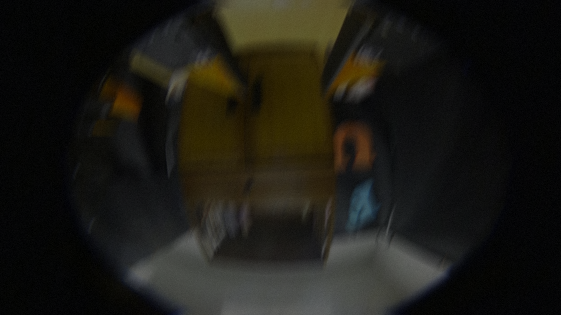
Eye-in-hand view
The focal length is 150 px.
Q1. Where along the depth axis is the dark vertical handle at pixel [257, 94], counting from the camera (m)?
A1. 0.404 m

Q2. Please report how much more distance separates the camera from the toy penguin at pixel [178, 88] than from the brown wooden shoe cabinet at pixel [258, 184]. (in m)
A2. 0.104 m

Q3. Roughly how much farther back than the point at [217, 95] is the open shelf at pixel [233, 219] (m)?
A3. 0.204 m

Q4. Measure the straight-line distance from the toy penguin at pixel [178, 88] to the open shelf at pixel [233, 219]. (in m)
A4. 0.820 m

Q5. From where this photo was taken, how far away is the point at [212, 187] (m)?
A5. 0.433 m

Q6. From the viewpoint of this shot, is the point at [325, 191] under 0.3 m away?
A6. nope

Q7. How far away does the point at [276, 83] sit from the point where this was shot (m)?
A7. 0.429 m

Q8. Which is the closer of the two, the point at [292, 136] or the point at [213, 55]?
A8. the point at [213, 55]

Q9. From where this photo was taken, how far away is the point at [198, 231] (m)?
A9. 0.468 m

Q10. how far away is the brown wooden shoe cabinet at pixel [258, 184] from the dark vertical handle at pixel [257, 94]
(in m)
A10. 0.315 m

